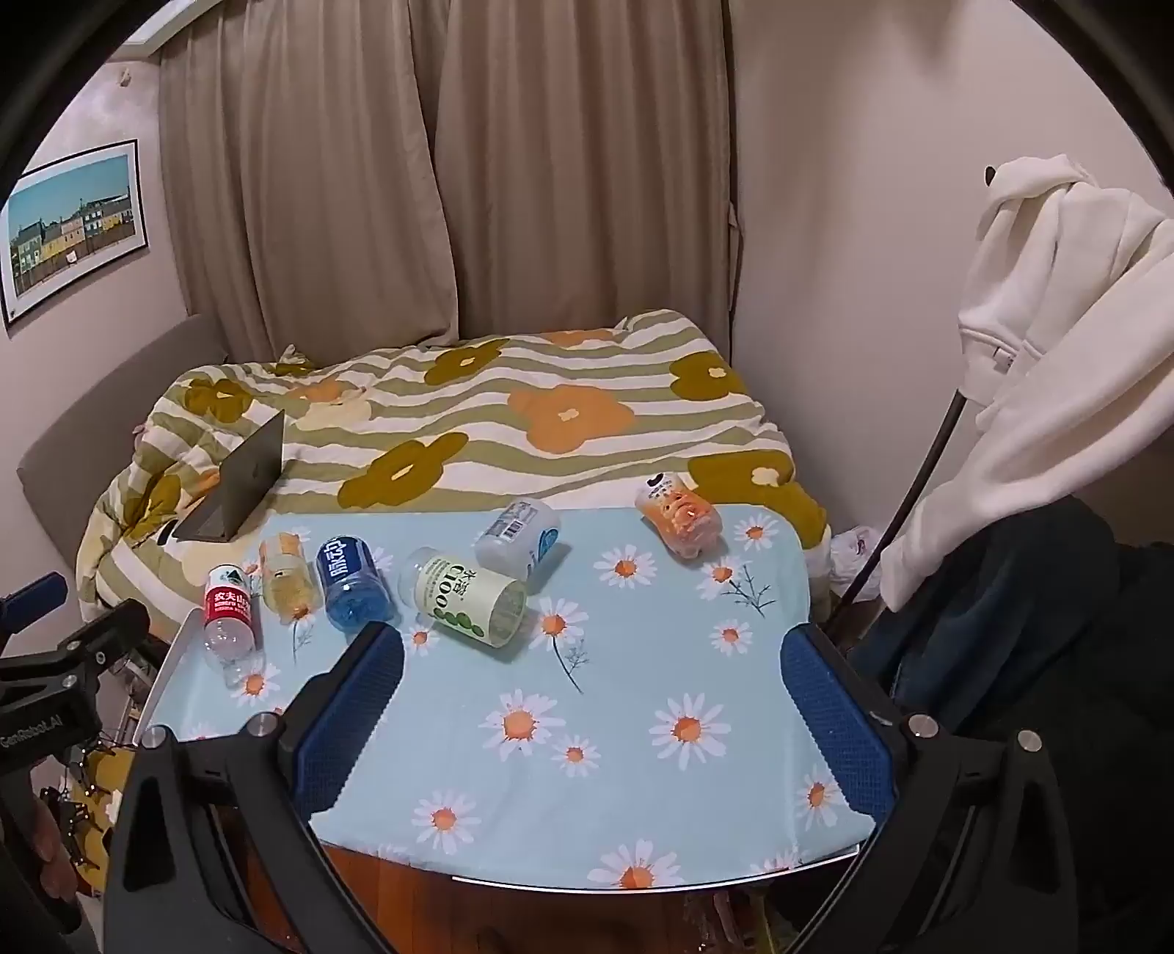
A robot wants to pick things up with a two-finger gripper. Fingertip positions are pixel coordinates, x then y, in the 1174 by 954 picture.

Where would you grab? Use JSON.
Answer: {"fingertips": [[260, 589], [318, 561]]}

